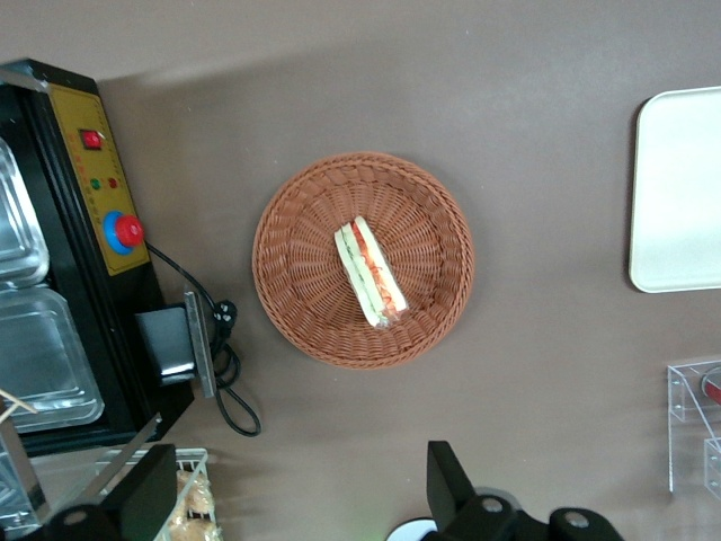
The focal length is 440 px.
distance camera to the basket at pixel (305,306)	25.0 in.
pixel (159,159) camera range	24.0 in.
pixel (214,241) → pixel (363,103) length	11.3 in.
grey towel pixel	Not in frame.
